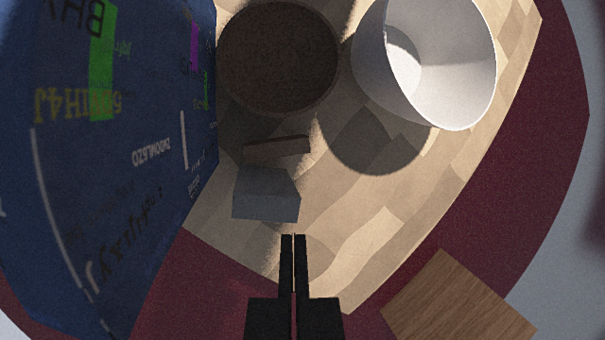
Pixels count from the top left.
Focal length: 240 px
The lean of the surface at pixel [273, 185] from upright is 0°.
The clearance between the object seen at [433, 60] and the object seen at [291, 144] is 6.3 centimeters.
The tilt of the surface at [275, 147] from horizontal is 1°.
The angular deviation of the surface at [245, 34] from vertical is 41°.
